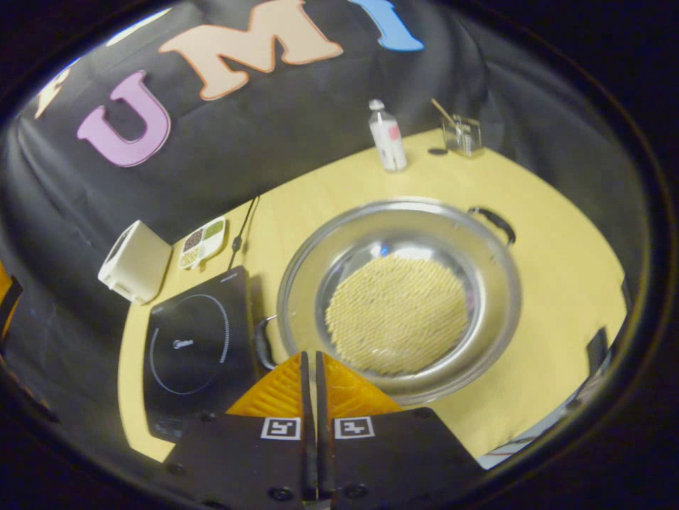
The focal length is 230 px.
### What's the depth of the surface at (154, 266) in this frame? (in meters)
Approx. 0.459 meters.

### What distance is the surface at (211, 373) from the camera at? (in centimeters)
Approx. 23.1 centimeters.

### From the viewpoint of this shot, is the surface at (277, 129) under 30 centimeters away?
No.

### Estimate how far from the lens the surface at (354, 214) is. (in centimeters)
Approx. 30.4 centimeters.

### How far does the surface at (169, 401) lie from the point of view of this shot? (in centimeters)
Approx. 19.6 centimeters.

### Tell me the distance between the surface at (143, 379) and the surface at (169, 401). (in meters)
Approx. 0.097 meters.

